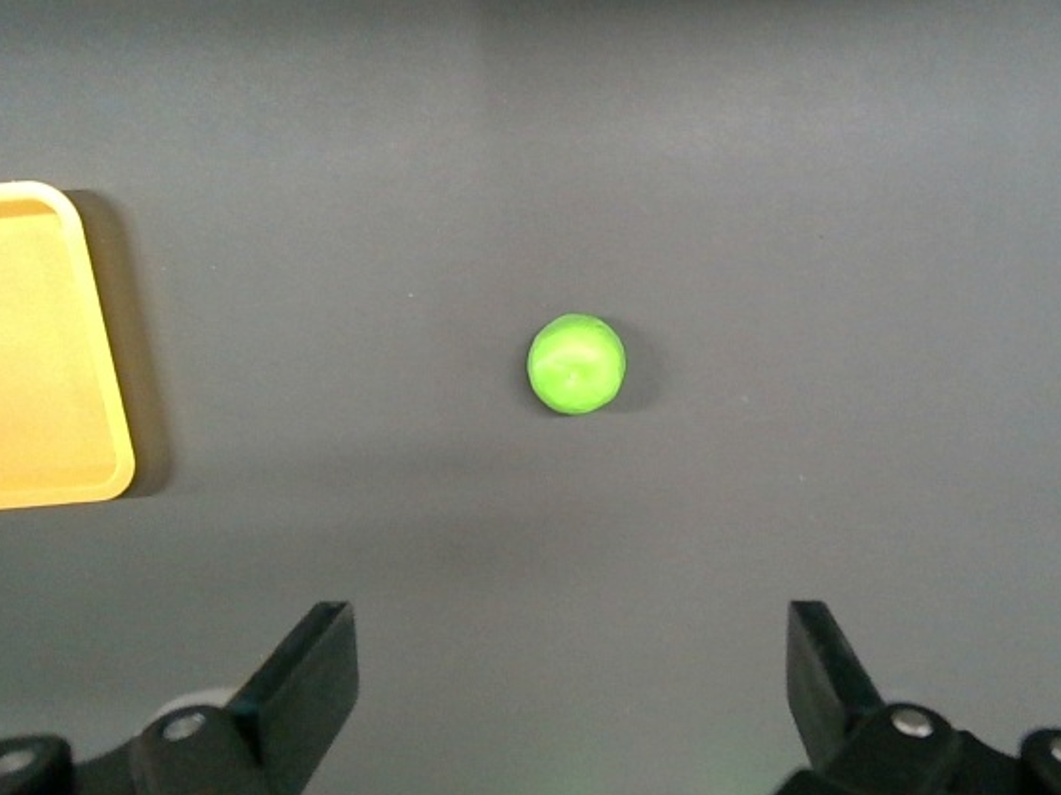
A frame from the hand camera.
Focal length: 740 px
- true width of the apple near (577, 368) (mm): 78
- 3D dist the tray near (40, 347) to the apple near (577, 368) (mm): 464
